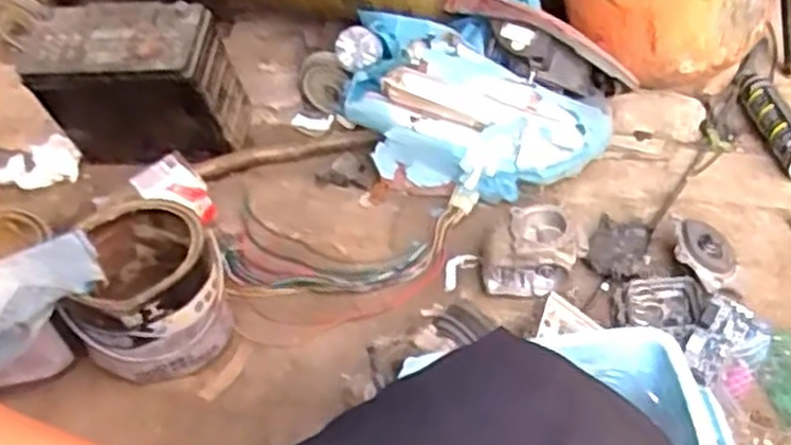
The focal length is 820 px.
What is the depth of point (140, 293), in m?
0.897
